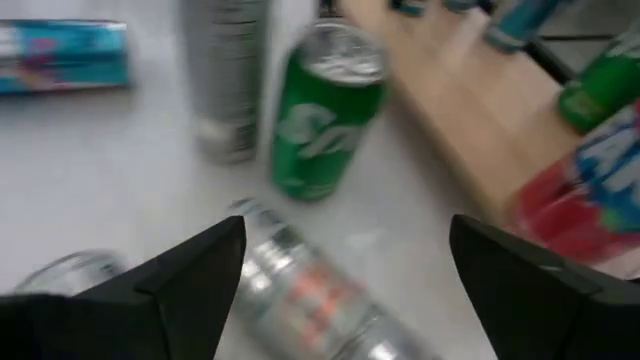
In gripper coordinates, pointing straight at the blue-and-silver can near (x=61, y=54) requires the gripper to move up.
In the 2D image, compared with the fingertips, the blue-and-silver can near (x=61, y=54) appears higher.
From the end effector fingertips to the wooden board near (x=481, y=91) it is 28.5 cm.
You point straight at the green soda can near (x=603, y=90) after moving 23.9 cm right and 3.1 cm up.
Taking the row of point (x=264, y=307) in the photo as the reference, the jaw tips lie above it.
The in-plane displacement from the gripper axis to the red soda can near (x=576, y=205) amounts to 13.7 cm right and 2.3 cm down.
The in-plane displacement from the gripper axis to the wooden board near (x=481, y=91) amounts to 15.2 cm right and 2.6 cm up.
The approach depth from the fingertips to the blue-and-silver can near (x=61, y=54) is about 16.1 cm.
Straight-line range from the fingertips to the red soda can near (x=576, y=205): 15.7 cm.
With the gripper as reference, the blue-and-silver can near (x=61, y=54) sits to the left.
